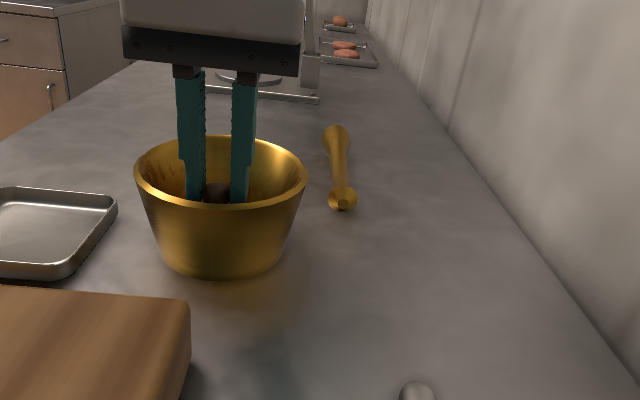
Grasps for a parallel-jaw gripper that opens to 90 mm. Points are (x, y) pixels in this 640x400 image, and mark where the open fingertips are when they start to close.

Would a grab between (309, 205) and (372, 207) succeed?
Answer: Yes

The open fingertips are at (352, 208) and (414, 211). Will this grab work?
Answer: No

